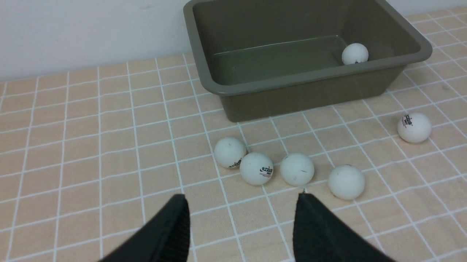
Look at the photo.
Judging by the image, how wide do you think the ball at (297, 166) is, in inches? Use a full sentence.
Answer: The estimated width of the ball at (297, 166) is 1.5 in.
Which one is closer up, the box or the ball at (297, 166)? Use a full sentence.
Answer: Measured from the camera, the closer of the box and the ball at (297, 166) is the ball.
